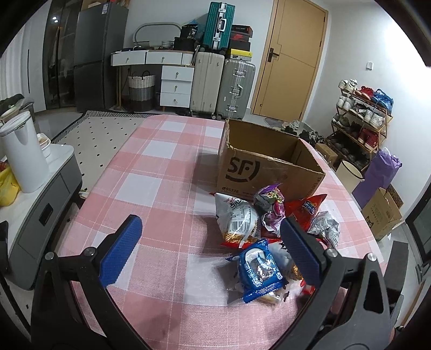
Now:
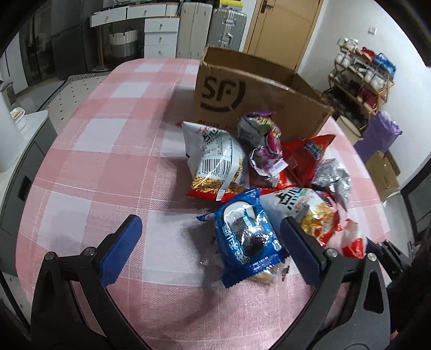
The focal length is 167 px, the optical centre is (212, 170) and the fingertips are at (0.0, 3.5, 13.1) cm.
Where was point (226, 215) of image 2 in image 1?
[246, 257]
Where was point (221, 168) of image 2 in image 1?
[243, 227]
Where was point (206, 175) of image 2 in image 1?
[234, 232]
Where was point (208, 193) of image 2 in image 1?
[234, 243]
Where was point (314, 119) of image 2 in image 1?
[311, 183]
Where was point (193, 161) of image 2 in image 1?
[222, 221]
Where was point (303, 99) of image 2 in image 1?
[302, 170]
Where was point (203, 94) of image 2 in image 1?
[228, 169]
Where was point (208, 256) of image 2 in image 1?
[232, 286]
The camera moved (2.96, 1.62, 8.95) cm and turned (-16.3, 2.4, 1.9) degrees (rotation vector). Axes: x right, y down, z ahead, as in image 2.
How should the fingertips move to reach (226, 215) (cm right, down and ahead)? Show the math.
Match in image 1: (246, 257)
Lens distortion: too large to triangulate
Estimated depth ≈ 14.7 cm
Right of the camera ≈ 1.3 cm
Down from the camera ≈ 4.1 cm
From the fingertips = (right, down, depth) - fingertips = (1.3, 4.1, 14.7) - (0.0, 3.5, 13.1) = (1.3, 0.6, 1.6) cm
Between the fingers? maybe
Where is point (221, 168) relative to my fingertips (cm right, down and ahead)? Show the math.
Match in image 1: (243, 227)
Lens distortion: too large to triangulate
Estimated depth ≈ 16.6 cm
Right of the camera = (x - centre x) * depth / focal length = (221 - 212) * 16.6 / 167 = 0.9 cm
Down from the camera = (y - centre y) * depth / focal length = (168 - 170) * 16.6 / 167 = -0.2 cm
From the fingertips = (right, down, depth) - fingertips = (0.9, -0.2, 16.6) - (0.0, 3.5, 13.1) = (0.9, -3.7, 3.5) cm
Between the fingers? no
